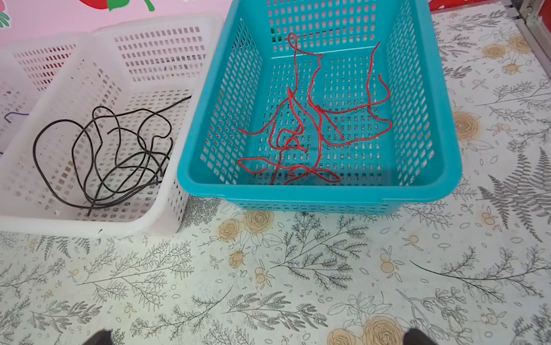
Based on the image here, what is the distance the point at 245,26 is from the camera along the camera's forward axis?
45.7 centimetres

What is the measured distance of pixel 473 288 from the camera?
293 millimetres

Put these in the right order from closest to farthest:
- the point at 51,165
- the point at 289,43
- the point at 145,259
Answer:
the point at 145,259 → the point at 51,165 → the point at 289,43

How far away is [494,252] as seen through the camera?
1.005 feet

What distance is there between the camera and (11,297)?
0.383 metres

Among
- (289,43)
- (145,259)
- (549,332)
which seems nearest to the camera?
(549,332)

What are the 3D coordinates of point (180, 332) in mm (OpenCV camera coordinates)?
(-108, 169, 319)

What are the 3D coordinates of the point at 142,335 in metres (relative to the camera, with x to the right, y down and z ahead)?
(-0.154, 0.176, 0.325)

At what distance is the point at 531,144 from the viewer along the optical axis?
1.178ft

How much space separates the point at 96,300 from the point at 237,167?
0.241m

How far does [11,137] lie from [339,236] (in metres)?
0.667

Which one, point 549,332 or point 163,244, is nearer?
point 549,332

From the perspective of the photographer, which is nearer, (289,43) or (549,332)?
(549,332)

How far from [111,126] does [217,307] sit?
364mm

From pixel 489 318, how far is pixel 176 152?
340 millimetres

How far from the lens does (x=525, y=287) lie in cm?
28.6

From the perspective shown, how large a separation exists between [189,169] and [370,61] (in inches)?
13.12

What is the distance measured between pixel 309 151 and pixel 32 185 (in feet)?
1.241

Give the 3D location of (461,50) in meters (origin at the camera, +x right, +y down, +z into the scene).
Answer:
(0.274, -0.168, 0.456)

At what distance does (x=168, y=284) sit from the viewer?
351mm

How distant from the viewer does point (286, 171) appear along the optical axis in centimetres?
39.8

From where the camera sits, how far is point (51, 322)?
35.2 cm

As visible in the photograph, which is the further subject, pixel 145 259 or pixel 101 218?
pixel 101 218
